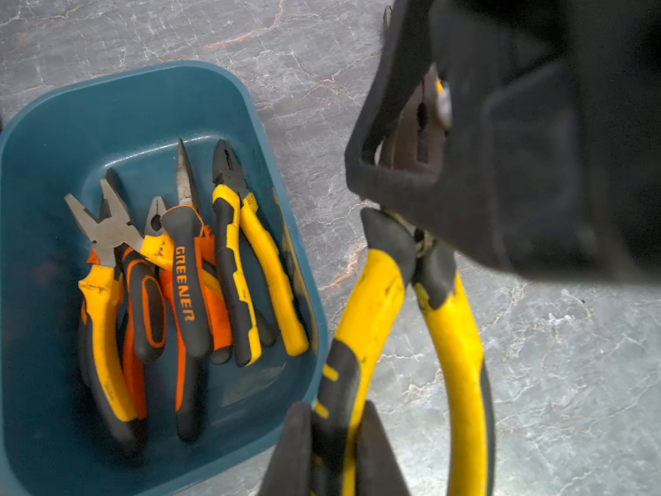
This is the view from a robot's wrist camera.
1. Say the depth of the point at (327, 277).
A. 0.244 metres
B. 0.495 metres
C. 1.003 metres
A
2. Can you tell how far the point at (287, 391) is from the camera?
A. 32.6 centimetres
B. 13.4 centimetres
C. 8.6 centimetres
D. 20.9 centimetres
D
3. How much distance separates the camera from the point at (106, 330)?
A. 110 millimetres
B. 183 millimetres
B
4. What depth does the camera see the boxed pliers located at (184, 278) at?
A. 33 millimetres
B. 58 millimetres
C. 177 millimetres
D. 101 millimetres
C
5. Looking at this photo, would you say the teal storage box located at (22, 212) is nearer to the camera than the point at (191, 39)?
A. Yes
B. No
A
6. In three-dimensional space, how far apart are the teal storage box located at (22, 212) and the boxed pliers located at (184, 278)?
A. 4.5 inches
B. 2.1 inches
A
